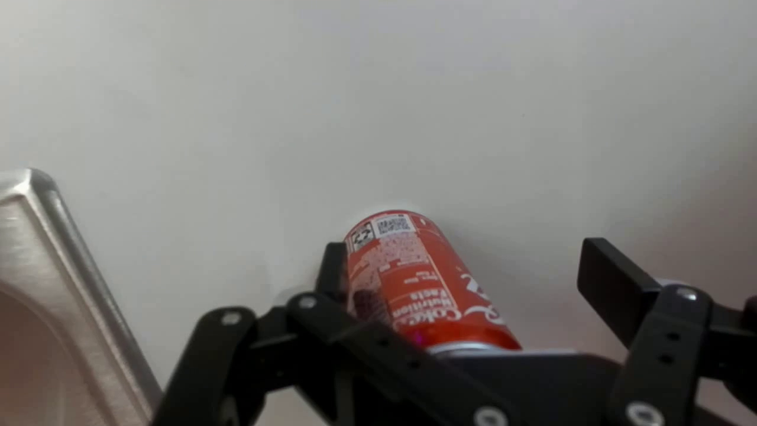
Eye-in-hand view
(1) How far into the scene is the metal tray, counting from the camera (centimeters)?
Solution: 21.6
